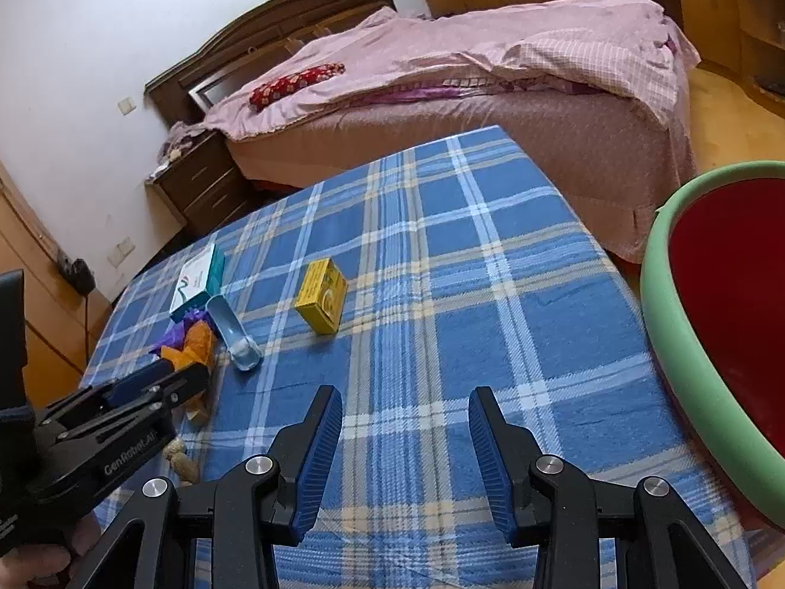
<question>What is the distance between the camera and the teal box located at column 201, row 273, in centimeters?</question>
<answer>It's about 30.3cm away.</answer>
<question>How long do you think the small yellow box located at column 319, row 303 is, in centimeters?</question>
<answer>4.5cm.</answer>
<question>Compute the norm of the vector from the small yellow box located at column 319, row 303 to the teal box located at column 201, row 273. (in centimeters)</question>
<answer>About 17.3cm apart.</answer>
